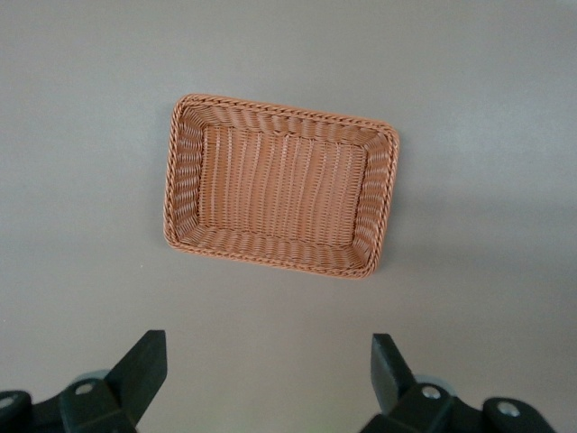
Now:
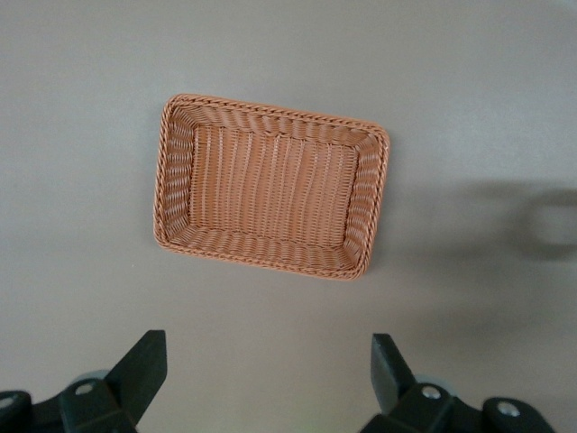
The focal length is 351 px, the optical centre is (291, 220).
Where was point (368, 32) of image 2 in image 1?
[376, 32]
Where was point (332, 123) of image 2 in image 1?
[341, 122]
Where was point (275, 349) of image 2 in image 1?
[284, 349]
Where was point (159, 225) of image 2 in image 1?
[169, 225]
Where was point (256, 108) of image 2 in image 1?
[266, 108]
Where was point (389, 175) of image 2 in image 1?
[398, 174]
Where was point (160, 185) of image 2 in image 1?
[170, 185]
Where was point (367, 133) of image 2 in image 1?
[376, 131]
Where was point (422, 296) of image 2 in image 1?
[431, 294]
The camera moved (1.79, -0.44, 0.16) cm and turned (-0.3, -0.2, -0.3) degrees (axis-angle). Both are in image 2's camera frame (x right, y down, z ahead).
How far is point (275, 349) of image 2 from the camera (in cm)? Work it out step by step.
In image 1: (284, 349)
Lens distortion: small
Corrected for the turn = (284, 349) rotated by (0.3, 0.2, 0.3) degrees = (285, 347)
Shift in x = 285 − 275 = 10 px
Pixels from centre = 285 − 291 = -6 px
Depth = (focal length × move right − pixels from centre × move ahead) ÷ shift = (351 × 1.79 − (-6) × 0.16) ÷ 10 = (628.29 − (-0.96)) ÷ 10 = 629.25 ÷ 10 = 62.9 cm
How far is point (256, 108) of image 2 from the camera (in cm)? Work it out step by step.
In image 1: (266, 108)
Lens distortion: small
Corrected for the turn = (266, 108) rotated by (0.3, 0.2, 0.3) degrees = (268, 106)
Shift in x = 268 − 256 = 12 px
Pixels from centre = 268 − 291 = -23 px
Depth = (focal length × move right − pixels from centre × move ahead) ÷ shift = (351 × 1.79 − (-23) × 0.16) ÷ 12 = (628.29 − (-3.68)) ÷ 12 = 631.97 ÷ 12 = 52.7 cm
